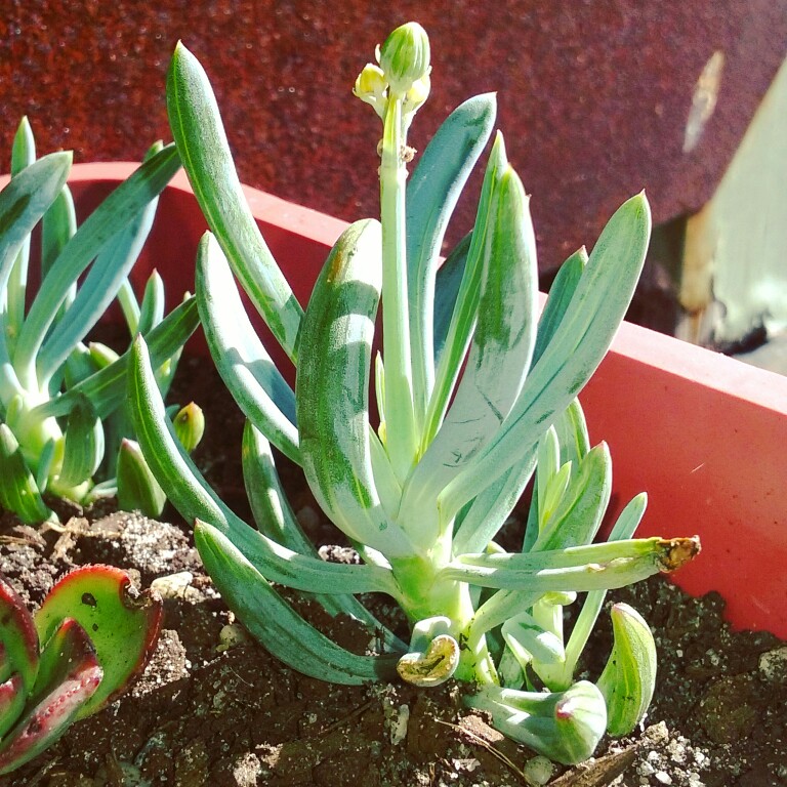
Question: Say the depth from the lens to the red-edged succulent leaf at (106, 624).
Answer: 32.6 cm

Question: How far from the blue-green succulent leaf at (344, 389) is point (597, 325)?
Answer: 5.2 cm

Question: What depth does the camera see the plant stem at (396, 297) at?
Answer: 29.7 cm

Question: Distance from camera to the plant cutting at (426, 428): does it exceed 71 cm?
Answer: no

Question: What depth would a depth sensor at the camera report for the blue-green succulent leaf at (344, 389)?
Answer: 28.7 cm

